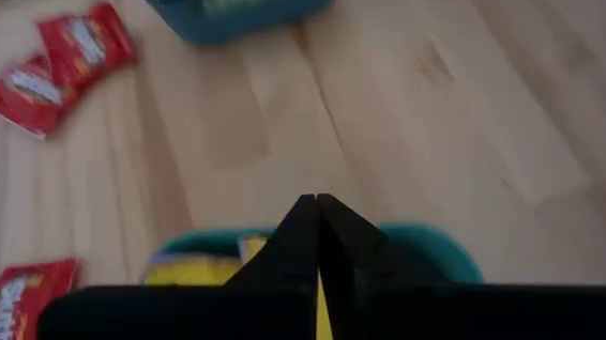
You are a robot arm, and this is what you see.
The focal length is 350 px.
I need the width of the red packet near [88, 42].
Approx. 6.8 centimetres.

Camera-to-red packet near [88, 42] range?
Approx. 29.8 centimetres.

